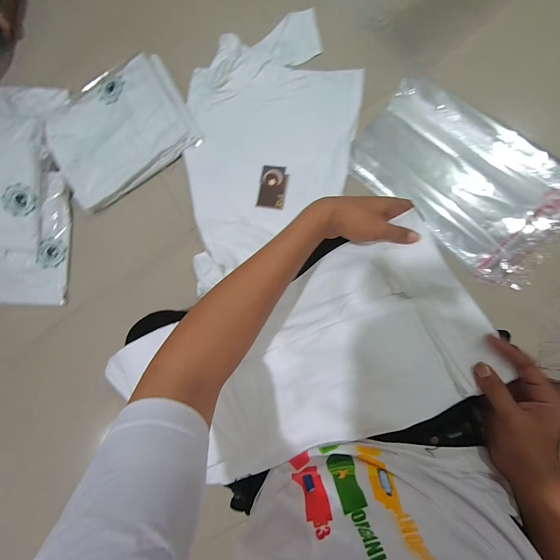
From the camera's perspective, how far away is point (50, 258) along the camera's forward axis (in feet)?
2.240

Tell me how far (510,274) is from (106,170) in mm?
891

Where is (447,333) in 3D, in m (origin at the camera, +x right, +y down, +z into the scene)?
(0.223, 0.071, 0.366)

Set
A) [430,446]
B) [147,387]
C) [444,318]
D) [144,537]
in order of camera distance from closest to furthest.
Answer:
[144,537] → [147,387] → [430,446] → [444,318]

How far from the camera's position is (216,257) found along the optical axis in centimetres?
60.0

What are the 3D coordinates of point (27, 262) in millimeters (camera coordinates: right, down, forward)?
(-618, -43, 675)

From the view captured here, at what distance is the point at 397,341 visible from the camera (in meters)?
0.366

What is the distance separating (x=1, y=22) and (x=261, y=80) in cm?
72.6

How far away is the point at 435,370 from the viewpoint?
35.6cm

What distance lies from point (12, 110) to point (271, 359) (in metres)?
0.883

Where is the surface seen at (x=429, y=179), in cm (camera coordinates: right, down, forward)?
(29.8, -20.1, 55.2)

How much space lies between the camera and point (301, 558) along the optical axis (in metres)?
0.240

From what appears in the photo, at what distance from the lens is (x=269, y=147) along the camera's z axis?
619 mm

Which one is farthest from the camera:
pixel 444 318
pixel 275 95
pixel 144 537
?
pixel 275 95

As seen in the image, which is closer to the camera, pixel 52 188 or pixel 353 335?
pixel 353 335

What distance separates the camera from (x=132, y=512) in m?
0.177

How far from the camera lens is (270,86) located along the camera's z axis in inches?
24.49

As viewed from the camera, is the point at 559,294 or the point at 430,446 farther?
the point at 559,294

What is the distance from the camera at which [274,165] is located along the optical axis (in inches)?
24.18

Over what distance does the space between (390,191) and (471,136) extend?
0.593 ft

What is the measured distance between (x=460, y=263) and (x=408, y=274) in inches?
8.73

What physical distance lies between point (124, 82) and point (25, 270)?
52.5 centimetres
